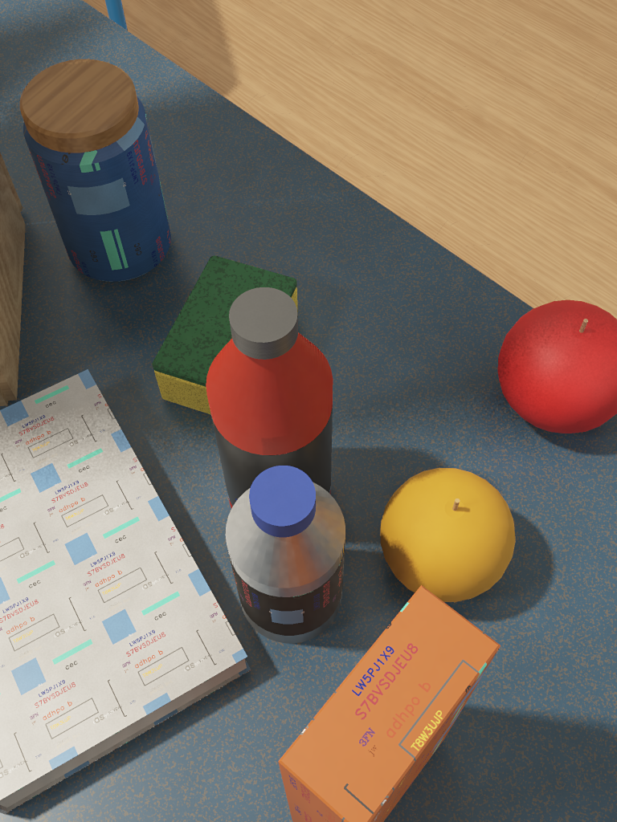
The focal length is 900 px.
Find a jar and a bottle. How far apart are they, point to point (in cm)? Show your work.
Jar: pixel (97, 168), depth ≈ 53.8 cm
Bottle: pixel (270, 395), depth ≈ 41.3 cm
Offset in the image plane ≈ 17.5 cm
Depth offset = 53.8 - 41.3 = 12.5 cm
Distance = sqrt(offset in the image plane^2 + depth offset^2) = sqrt(17.5^2 + 12.5^2) = 21.5 cm
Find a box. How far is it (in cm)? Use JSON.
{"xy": [386, 716], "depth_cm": 31.3}
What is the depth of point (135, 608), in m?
0.49
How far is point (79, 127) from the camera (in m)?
0.52
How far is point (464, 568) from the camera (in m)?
0.47
